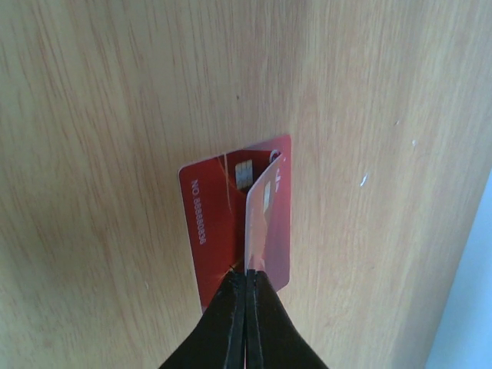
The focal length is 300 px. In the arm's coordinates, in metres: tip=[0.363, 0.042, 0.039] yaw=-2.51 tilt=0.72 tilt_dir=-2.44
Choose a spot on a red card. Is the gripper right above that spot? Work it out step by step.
Red card: at (236, 191)
Where the gripper would land: (196, 247)
Error right in the picture ≈ 0.019 m
Error up in the picture ≈ 0.018 m
Picture right, in the arm's axes = (cos(yaw), sin(yaw)) = (cos(-2.51), sin(-2.51)) = (-0.807, -0.590)
Picture up, in the arm's axes = (-sin(yaw), cos(yaw)) = (0.590, -0.807)
Move = error right · picture right + error up · picture up = 0.019 · (-0.807, -0.590) + 0.018 · (0.590, -0.807) = (-0.005, -0.026) m
Target = tip + move = (0.363, 0.042) + (-0.005, -0.026) = (0.358, 0.016) m
Length of the move = √((-0.005)² + (-0.026)²) = 0.026 m
Lined up (within 0.02 m)? 0.026 ≥ 0.02, so no
